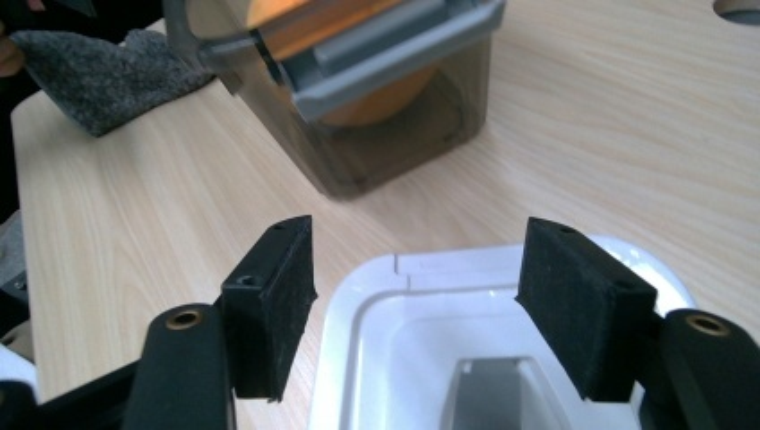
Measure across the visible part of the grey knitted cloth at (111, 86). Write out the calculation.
Physical size: about 7.9 cm
Edge pixels: (111, 43), (111, 128)
Size in the image = 128 - 43 = 85 px
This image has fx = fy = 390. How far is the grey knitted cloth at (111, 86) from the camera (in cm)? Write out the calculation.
Depth = focal length * physical size / size in the image = 390 * 7.9 / 85 = 36.2 cm
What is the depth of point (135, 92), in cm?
38.3
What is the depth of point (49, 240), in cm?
31.8
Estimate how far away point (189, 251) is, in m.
0.270
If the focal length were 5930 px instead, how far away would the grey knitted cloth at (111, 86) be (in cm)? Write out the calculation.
Depth = focal length * physical size / size in the image = 5930 * 7.9 / 85 = 551.1 cm
